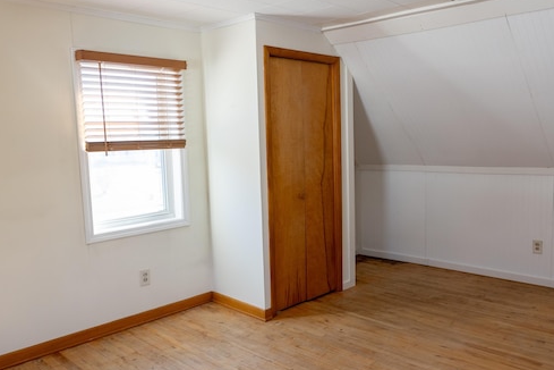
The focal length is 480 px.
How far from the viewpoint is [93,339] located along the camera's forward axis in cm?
326

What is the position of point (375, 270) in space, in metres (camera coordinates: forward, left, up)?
(4.60, -0.95, -0.82)

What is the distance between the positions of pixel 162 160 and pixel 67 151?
731mm

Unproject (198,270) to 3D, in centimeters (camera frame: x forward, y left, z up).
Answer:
(382, 61, -67)

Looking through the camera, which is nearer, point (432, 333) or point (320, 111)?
point (432, 333)

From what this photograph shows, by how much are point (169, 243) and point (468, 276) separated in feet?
8.73

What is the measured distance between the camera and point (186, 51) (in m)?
3.62

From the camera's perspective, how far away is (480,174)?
4.25m

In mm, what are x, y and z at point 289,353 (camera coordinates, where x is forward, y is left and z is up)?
(2944, -78, -1030)

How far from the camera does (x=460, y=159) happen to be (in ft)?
14.1

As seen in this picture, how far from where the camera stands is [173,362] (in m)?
2.91

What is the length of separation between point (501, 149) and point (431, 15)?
1.45 meters

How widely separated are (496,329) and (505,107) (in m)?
1.62

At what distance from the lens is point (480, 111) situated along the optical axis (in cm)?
370

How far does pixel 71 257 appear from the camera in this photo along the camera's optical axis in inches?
124

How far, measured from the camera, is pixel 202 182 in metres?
3.79

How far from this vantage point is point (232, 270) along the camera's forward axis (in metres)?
3.70

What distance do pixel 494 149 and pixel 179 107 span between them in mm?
2591

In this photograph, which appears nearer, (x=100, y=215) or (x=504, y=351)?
(x=504, y=351)

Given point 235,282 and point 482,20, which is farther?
point 235,282

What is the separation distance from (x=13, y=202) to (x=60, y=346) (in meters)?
0.96
